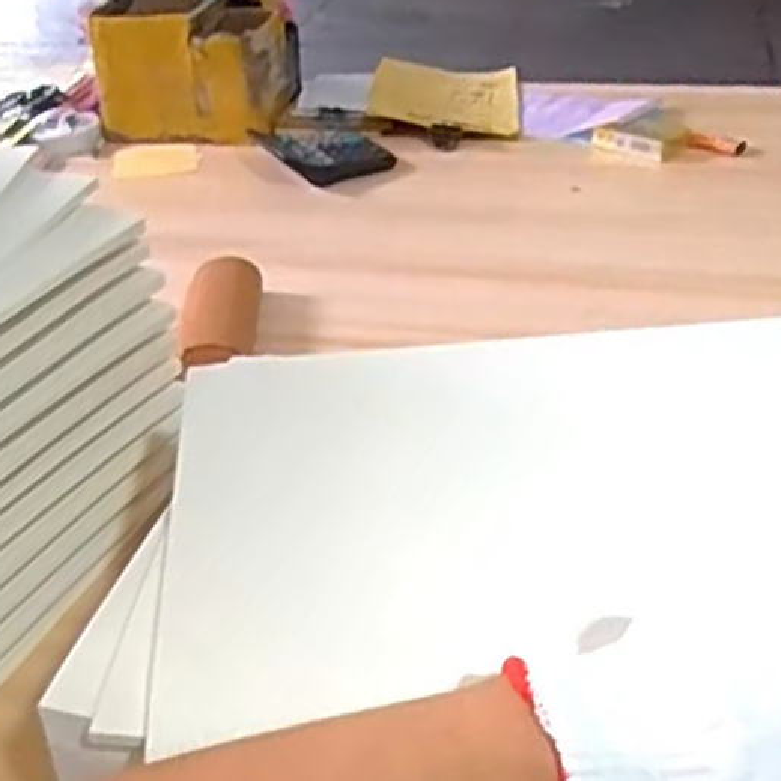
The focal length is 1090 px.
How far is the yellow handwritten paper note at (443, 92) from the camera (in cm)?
138.0
